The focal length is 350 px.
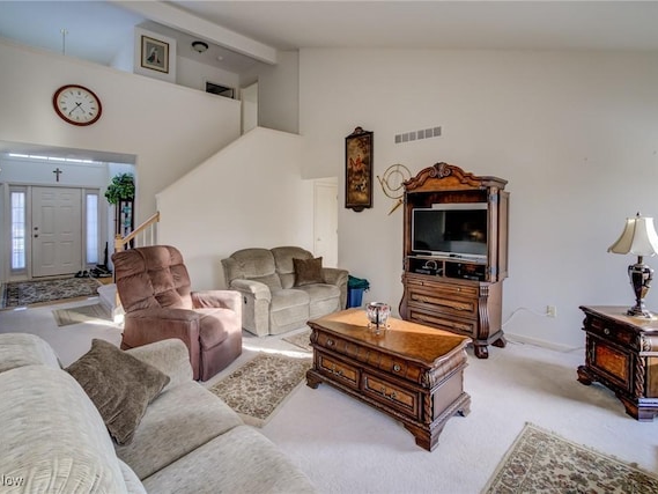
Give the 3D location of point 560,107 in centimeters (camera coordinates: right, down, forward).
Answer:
(243, -147, 370)

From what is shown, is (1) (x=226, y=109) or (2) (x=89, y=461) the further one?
(1) (x=226, y=109)

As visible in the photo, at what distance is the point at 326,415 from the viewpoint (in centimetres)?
246

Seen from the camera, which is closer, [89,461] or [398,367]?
[89,461]

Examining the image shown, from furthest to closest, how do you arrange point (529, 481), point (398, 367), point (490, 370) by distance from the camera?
point (490, 370) → point (398, 367) → point (529, 481)

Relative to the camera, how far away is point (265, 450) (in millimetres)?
1359

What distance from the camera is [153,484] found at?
1.21 m

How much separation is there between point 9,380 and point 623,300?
4.49 m

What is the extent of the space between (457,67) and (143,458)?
4.87 m

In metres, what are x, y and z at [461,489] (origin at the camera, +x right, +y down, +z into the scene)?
(0.68, 1.24, 1.80)

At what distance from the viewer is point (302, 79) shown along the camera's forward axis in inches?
237

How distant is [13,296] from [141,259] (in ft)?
14.8

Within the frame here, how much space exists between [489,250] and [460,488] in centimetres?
238

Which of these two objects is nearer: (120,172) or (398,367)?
(398,367)

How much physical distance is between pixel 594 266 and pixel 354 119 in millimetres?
3669

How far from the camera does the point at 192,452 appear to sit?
1362mm

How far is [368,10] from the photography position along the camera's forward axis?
4013 millimetres

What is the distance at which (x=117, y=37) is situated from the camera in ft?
20.3

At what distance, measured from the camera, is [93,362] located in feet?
5.04

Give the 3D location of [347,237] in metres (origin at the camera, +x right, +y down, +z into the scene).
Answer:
(0.30, -0.15, 5.62)

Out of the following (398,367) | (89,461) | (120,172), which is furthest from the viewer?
(120,172)

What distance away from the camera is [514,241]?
401 cm

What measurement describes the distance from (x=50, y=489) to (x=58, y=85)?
571 cm
